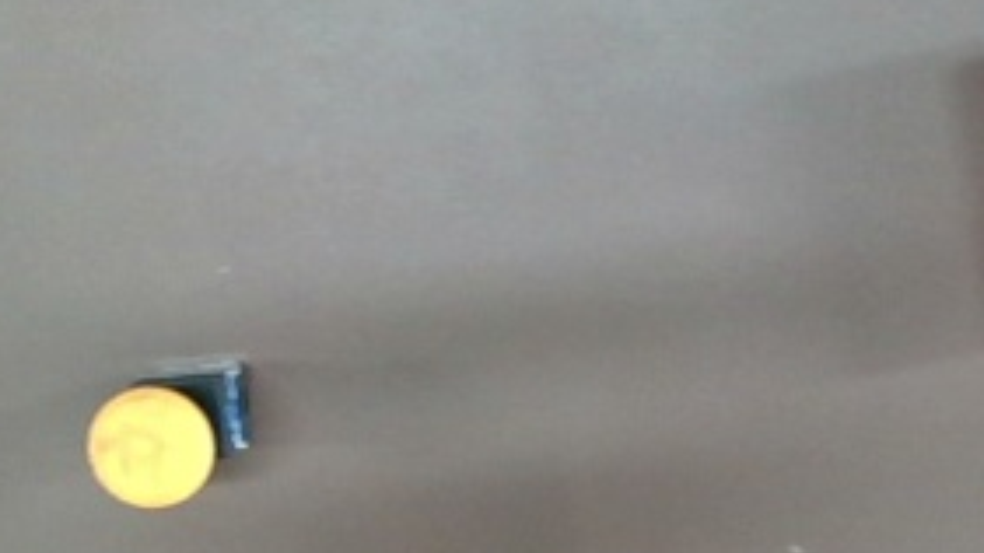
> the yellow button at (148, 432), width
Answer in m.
0.039
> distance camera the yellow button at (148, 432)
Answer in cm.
42.5
